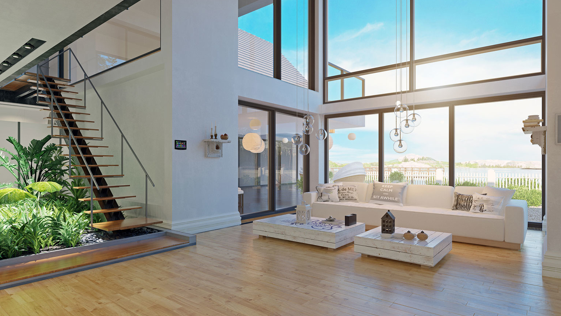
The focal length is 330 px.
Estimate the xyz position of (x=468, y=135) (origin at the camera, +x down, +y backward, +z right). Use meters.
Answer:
(-0.44, -6.36, 3.67)

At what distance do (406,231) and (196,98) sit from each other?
3.89 m

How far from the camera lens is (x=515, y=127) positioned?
5918 mm

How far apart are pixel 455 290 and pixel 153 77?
539cm

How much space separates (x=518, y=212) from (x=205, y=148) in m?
4.76

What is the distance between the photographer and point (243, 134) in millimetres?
6824

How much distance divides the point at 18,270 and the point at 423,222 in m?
5.30

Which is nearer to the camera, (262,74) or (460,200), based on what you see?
(460,200)

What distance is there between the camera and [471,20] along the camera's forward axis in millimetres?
6349

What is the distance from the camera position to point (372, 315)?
8.27 ft

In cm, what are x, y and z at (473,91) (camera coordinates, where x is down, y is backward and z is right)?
(-124, -609, 361)

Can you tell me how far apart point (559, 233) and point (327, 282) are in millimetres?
2432

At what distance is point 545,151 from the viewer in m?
3.54

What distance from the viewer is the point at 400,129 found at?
4.14 metres

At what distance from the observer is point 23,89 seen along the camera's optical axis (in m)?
6.80

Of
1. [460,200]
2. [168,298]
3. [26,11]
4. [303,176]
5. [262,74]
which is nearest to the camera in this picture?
[26,11]

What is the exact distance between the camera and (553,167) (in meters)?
3.38

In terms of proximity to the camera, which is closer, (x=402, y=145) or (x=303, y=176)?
(x=402, y=145)

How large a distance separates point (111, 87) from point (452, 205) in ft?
22.3

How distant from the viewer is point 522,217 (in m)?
4.27

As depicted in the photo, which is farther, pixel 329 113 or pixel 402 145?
pixel 329 113

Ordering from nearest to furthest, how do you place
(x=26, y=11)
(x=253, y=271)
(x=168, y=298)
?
(x=26, y=11)
(x=168, y=298)
(x=253, y=271)

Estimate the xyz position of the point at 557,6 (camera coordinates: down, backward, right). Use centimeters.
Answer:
(-157, -339, 288)
